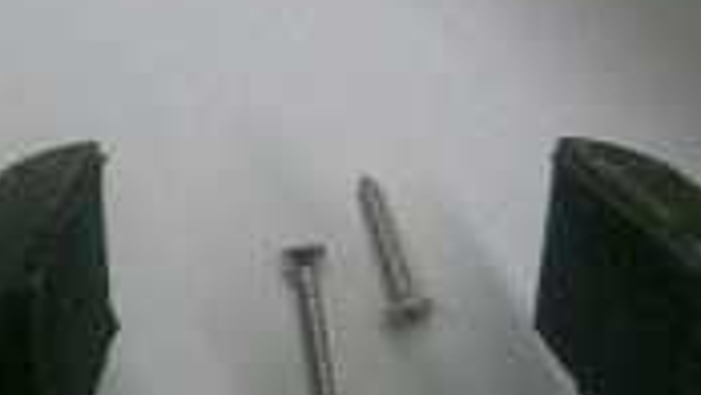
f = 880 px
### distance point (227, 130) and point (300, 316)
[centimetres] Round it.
3 centimetres

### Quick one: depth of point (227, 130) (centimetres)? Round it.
14 centimetres

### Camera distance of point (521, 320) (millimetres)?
123 millimetres

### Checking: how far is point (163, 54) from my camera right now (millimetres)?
150 millimetres

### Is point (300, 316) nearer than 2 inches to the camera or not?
no

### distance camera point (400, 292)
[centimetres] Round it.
12 centimetres

